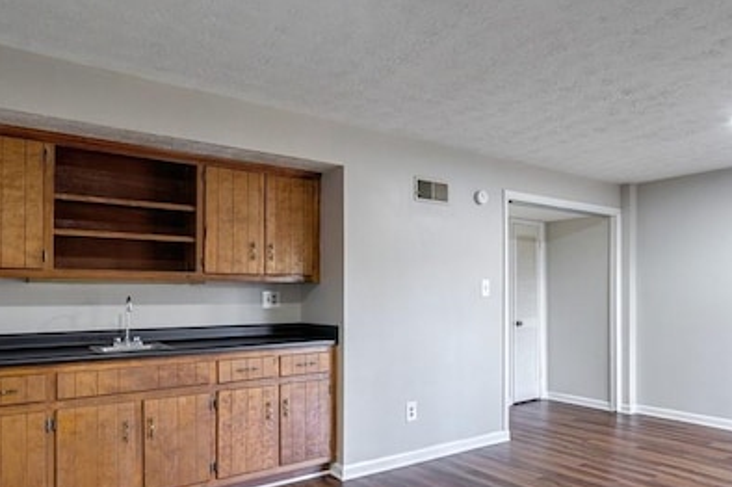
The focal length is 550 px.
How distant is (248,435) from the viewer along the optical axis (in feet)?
11.6

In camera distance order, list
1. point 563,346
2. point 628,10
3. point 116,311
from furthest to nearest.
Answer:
point 563,346, point 116,311, point 628,10

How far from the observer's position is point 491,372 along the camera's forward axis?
4.48 m

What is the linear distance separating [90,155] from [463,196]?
8.51ft

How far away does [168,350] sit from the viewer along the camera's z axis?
3.38 m

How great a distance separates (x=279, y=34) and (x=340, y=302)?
181 centimetres

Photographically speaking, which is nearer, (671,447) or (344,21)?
(344,21)

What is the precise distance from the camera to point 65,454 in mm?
3008

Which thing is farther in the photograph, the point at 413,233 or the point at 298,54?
the point at 413,233

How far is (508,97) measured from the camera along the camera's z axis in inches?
127

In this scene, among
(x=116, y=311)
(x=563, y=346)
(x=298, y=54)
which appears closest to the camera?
(x=298, y=54)

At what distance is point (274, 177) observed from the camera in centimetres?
399

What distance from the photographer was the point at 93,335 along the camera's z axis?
3.64m

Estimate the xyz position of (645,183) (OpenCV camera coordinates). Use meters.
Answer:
(2.91, -0.63, 5.44)

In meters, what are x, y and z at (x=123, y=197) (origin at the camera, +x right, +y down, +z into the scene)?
(-1.56, -0.28, 3.90)

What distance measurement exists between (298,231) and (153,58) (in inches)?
57.9

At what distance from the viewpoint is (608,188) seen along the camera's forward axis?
18.1 feet

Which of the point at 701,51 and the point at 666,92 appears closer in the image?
the point at 701,51

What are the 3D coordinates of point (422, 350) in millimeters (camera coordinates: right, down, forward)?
(443, 819, 4114)

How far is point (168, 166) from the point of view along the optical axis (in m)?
3.97

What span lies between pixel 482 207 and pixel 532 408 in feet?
8.44

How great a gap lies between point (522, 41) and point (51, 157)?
2.59m

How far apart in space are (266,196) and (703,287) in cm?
404
